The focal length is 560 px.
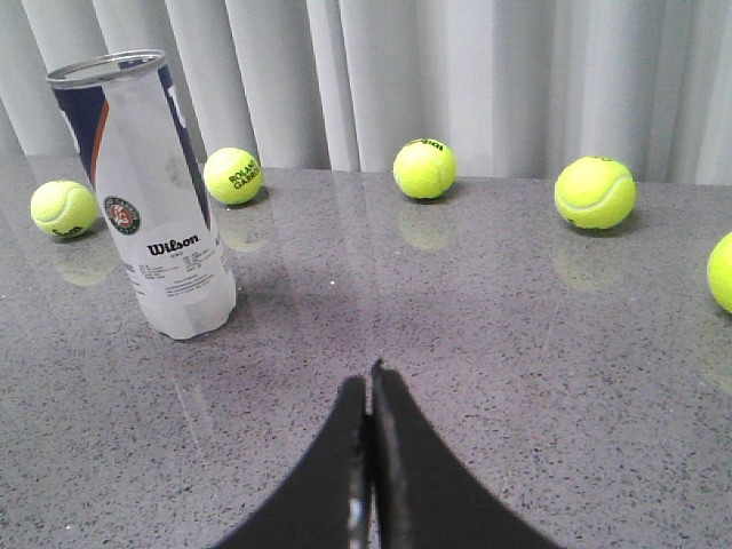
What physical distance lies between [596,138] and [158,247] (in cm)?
46.3

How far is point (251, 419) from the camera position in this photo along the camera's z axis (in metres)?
0.36

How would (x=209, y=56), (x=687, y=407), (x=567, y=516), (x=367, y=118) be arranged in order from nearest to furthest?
(x=567, y=516), (x=687, y=407), (x=367, y=118), (x=209, y=56)

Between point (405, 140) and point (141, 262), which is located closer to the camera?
point (141, 262)

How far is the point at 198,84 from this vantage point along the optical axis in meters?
0.76

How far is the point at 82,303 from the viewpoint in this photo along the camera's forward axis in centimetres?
52.4

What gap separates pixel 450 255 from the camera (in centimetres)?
52.1

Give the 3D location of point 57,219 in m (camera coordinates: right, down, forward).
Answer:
(-0.333, -0.046, 0.621)

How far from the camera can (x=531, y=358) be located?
1.252 feet

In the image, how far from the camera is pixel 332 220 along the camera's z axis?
2.041ft

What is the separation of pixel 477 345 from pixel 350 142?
393 millimetres

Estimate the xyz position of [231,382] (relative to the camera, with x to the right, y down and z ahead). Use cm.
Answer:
(-9.1, 8.5, 39.4)

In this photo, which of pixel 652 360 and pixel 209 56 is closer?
pixel 652 360

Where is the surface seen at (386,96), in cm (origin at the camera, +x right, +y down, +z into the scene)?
(2.8, -19.6, 67.1)

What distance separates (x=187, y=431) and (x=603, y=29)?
0.52 metres

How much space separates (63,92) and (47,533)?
0.25 meters

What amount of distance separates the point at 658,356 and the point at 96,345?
1.366ft

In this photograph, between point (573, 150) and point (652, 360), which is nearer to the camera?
point (652, 360)

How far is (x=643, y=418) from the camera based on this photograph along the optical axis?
0.33 m

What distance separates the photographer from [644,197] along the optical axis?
1.914ft

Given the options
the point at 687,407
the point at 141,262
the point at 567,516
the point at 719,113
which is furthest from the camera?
the point at 719,113

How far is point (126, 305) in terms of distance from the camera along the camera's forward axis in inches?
20.17

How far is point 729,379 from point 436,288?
0.21 metres
